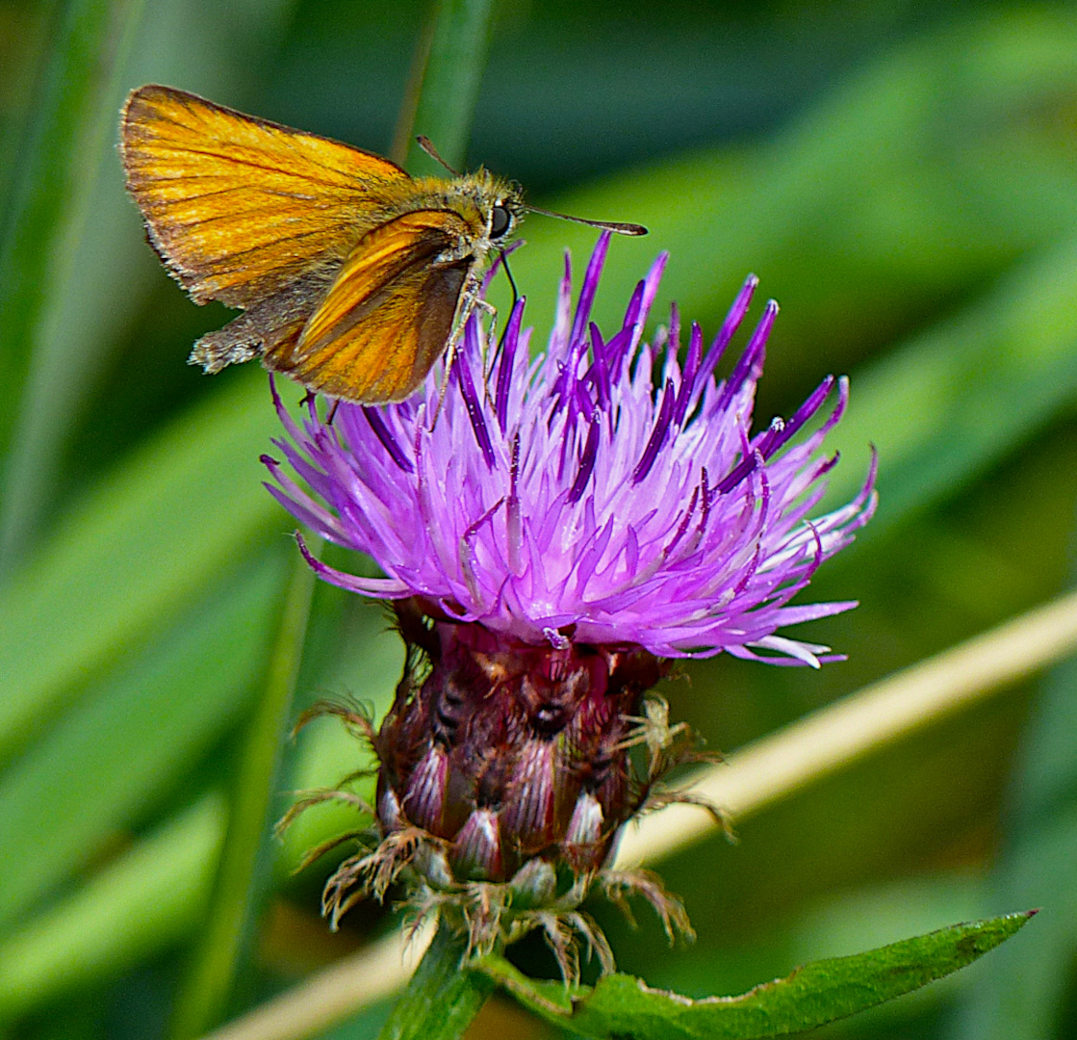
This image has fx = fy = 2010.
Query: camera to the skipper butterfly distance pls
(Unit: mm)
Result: 81 mm.
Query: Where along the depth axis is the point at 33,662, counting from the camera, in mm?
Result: 101 mm.
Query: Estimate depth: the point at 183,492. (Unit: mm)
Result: 109 mm.
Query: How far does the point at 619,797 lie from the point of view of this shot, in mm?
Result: 76 mm.
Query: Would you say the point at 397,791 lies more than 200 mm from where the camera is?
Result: No.
